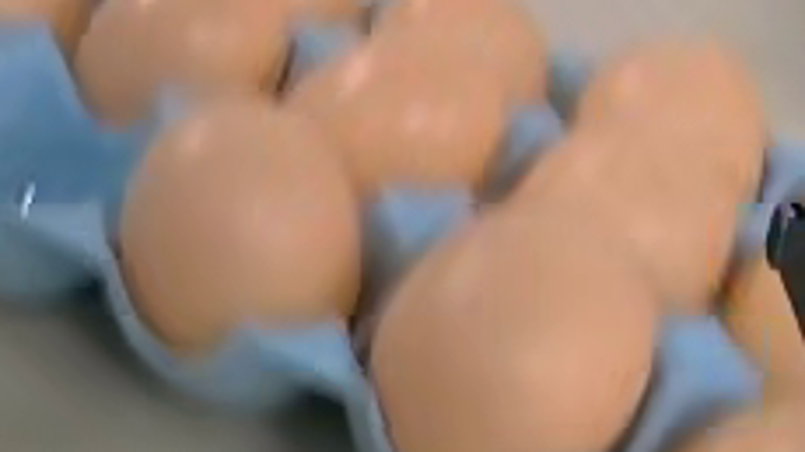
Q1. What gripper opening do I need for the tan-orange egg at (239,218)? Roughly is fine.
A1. Approximately 0.04 m.

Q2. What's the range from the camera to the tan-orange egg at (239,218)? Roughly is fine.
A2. Approximately 0.22 m.

